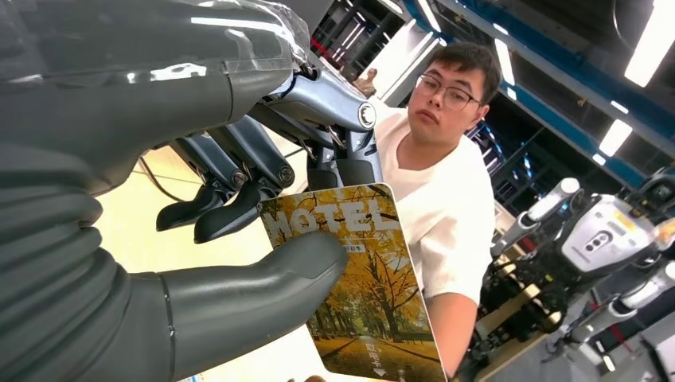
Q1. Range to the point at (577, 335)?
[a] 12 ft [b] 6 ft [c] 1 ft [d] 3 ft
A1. [b] 6 ft

